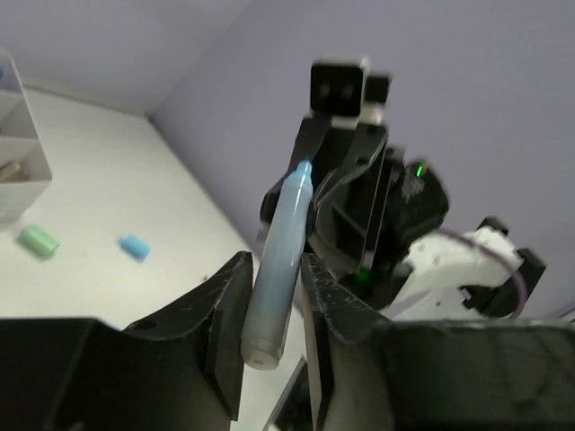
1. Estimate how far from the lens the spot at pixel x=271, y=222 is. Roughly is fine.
Around 16 cm.
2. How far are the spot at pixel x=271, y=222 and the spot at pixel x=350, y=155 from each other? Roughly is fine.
About 9 cm.
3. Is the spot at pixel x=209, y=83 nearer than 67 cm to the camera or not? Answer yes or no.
No.
